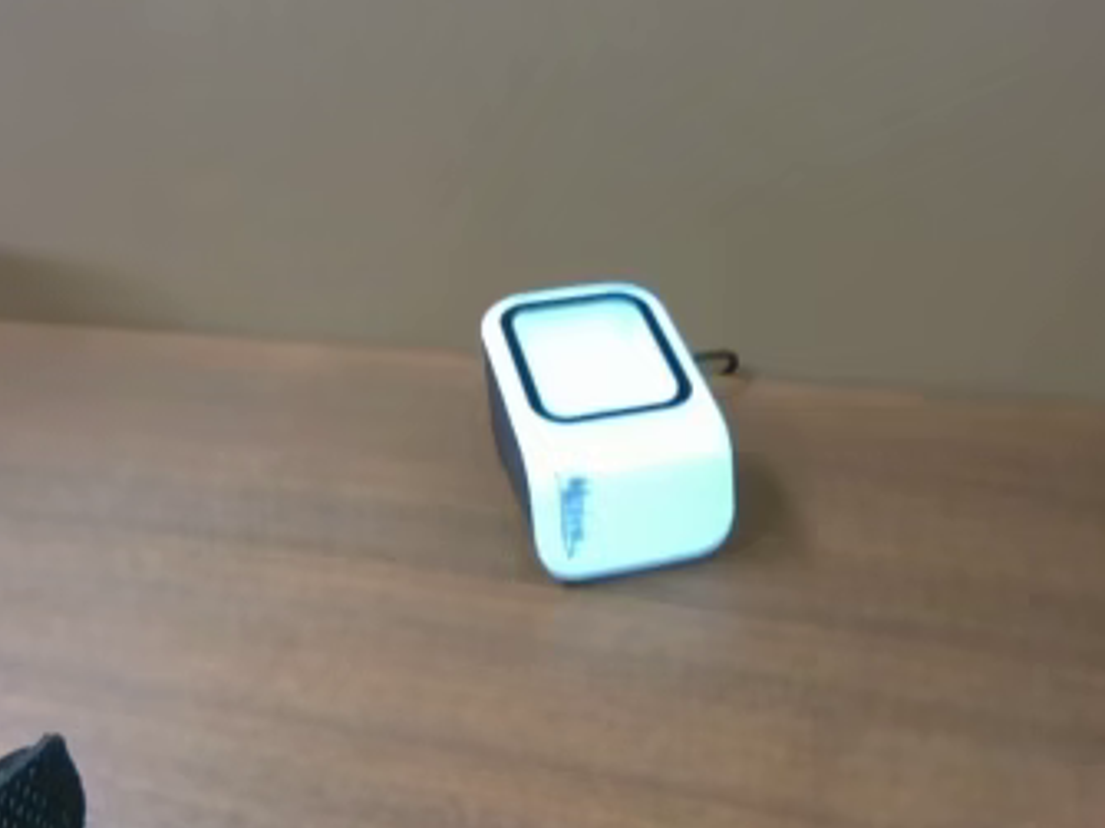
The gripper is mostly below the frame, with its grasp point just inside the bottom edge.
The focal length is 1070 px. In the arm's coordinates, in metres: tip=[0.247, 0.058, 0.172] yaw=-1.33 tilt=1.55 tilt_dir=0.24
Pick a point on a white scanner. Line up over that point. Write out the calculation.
White scanner: at (608, 437)
Going straight down, the gripper lands: below the image
Offset right in the image ≈ -0.001 m
Offset up in the image ≈ 0.326 m
Image right, in the arm's axes = (cos(yaw), sin(yaw)) = (cos(-1.33), sin(-1.33)) = (0.238, -0.971)
Image up, in the arm's axes = (-sin(yaw), cos(yaw)) = (0.971, 0.238)
Move = offset right × image right + offset up × image up = -0.001 × (0.238, -0.971) + 0.326 × (0.971, 0.238) = (0.316, 0.079) m
Target = tip + move = (0.247, 0.058) + (0.316, 0.079) = (0.563, 0.137) m
Distance to move = √(0.316² + 0.079²) = 0.326 m
Lined up to begin with (within 0.02 m)? 0.326 ≥ 0.02, so no
